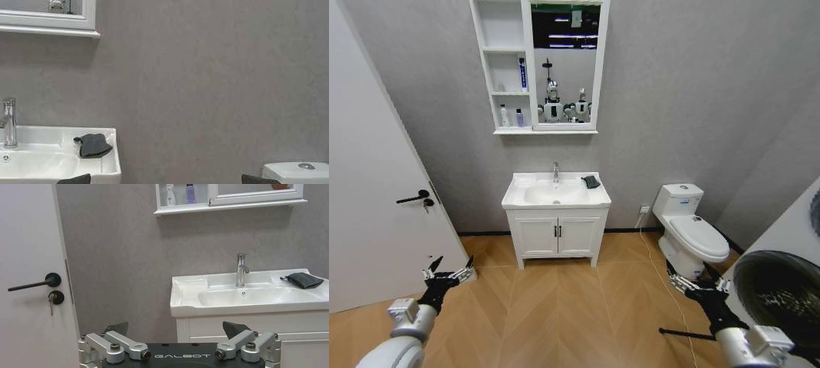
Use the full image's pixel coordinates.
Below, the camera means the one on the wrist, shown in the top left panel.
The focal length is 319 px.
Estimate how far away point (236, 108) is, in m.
1.424
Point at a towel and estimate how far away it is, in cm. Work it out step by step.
Location: (92, 145)
Edges: (78, 150), (106, 142)
Size in pixels = √((106 − 78)² + (150 − 142)²) = 29 px
Real size ≈ 10.5 cm
Distance = focal length × real size / size in pixels = 319 × 10.5 / 29 = 115.5 cm
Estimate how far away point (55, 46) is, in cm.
126.2
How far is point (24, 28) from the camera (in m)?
1.122
